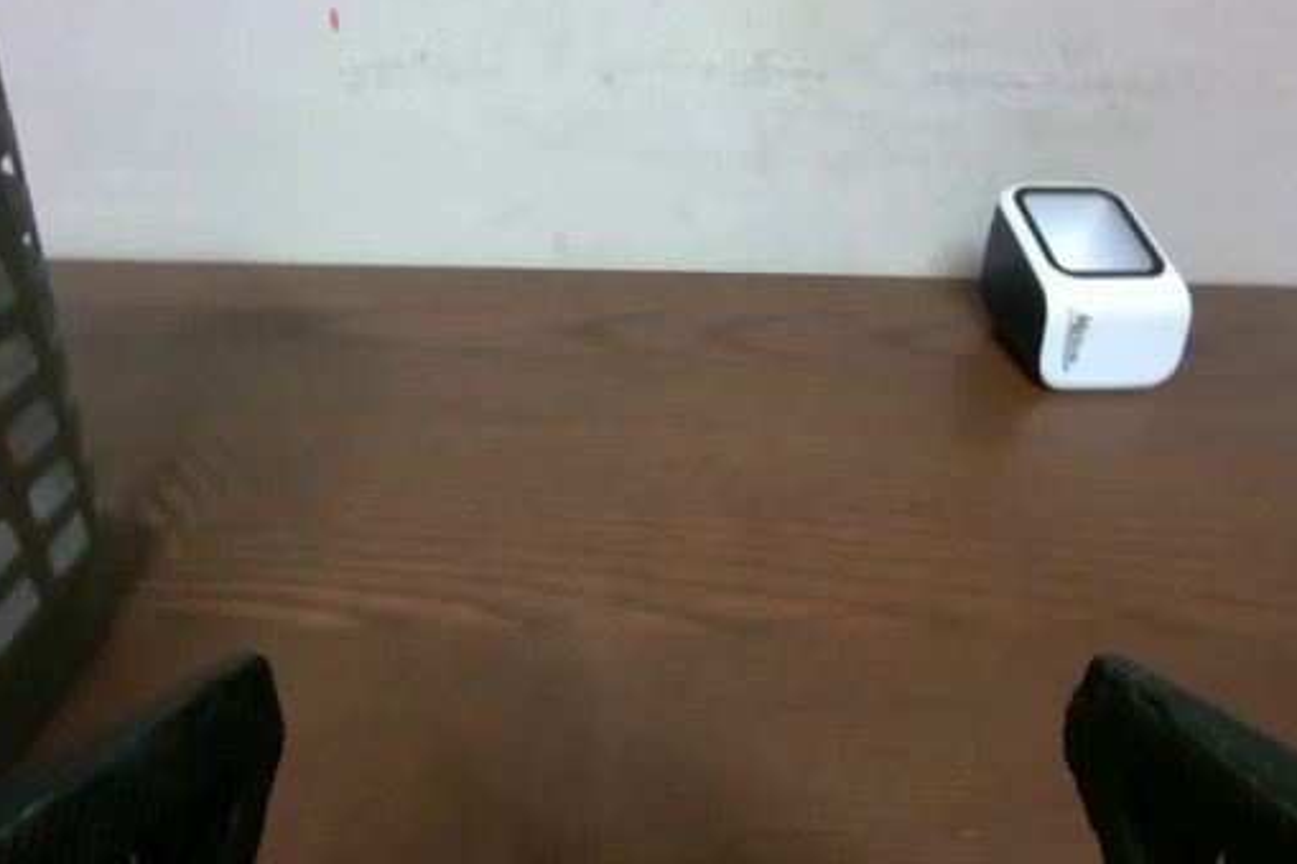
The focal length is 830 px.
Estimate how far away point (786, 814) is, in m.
0.26
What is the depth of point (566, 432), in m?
0.43
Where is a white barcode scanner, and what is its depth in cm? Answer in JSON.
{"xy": [1086, 299], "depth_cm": 45.2}
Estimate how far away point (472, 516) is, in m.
0.37
